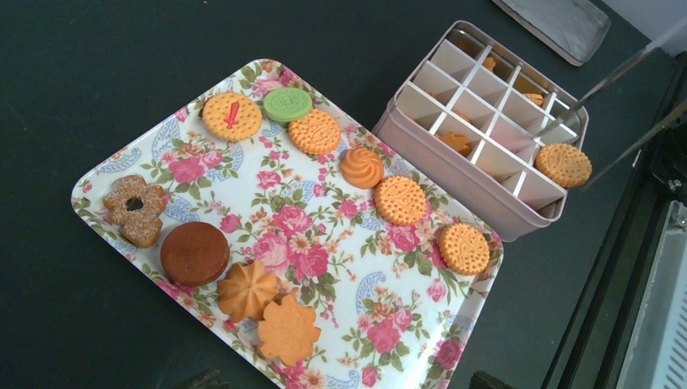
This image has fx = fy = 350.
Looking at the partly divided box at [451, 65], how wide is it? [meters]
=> 0.185 meters
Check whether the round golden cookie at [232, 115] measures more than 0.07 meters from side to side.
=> no
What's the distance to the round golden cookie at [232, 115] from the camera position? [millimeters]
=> 296 millimeters
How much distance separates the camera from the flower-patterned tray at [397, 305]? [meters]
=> 0.283 meters
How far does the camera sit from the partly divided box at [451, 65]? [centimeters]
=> 38.2 centimeters
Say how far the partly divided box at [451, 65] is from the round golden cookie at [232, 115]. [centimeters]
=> 23.9 centimeters
